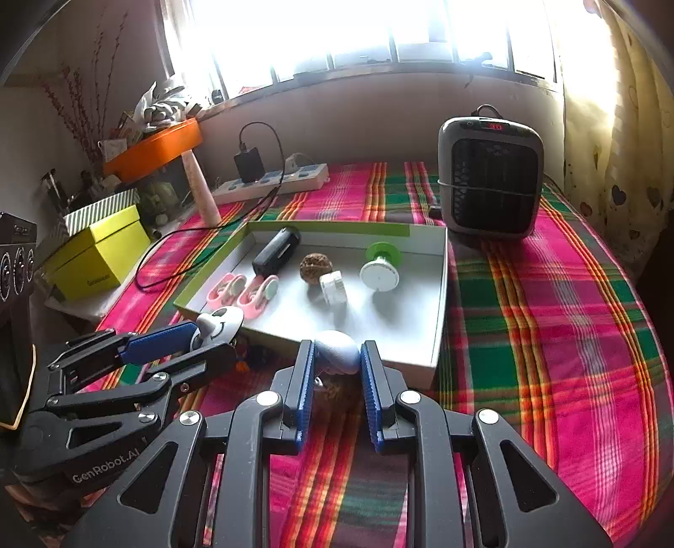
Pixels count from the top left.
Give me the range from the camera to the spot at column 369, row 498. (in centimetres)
Approximately 11.3 centimetres.
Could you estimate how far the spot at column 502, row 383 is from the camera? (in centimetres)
Approximately 14.4 centimetres.
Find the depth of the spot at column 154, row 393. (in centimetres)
Approximately 8.1 centimetres.
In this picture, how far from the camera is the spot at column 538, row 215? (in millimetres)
Approximately 277 millimetres.
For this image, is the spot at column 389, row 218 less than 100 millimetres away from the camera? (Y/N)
N.
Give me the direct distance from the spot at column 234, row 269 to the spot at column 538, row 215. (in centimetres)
Approximately 42.3 centimetres.
